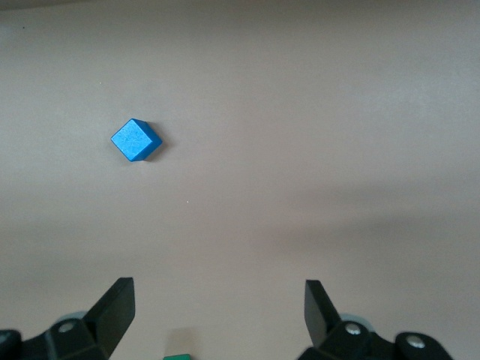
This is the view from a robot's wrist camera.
Query: pointing at the blue block at pixel (136, 139): required horizontal and vertical move
Result: left by 5.8 in; up by 3.6 in
Query: If I'm looking through this camera, how far away is the blue block at pixel (136, 139)?
Result: 17.4 in
